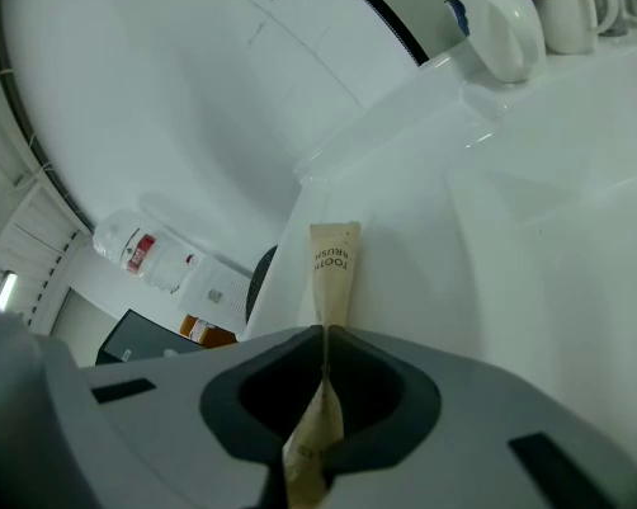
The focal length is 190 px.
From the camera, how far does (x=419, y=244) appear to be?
123 mm

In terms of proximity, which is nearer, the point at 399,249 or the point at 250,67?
the point at 399,249

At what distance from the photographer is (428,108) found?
0.159 metres

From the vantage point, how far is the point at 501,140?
0.342ft

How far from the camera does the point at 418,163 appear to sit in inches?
6.28

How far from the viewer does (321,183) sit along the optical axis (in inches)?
11.54

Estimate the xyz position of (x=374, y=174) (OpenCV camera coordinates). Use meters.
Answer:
(0.066, -0.093, 0.204)

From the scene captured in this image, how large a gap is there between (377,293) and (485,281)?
6.8cm

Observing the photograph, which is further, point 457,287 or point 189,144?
point 189,144

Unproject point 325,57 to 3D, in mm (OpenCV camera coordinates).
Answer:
(5, -247, 169)

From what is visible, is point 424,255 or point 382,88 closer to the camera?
point 424,255

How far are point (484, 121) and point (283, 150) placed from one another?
0.303 meters

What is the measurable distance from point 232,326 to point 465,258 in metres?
0.973

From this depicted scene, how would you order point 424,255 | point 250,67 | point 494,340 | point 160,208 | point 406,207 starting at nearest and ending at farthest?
point 494,340, point 424,255, point 406,207, point 250,67, point 160,208

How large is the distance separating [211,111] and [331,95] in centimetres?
22.8

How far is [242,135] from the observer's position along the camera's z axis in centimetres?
30.3

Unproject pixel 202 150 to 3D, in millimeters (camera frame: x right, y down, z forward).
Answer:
(-265, -225, 357)

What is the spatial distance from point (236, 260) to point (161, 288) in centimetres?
40.0

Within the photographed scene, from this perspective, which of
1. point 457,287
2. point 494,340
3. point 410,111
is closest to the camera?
point 494,340

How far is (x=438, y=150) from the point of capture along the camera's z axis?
0.146m

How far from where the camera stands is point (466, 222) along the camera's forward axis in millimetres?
106

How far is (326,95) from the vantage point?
0.214m

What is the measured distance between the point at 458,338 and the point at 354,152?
248mm
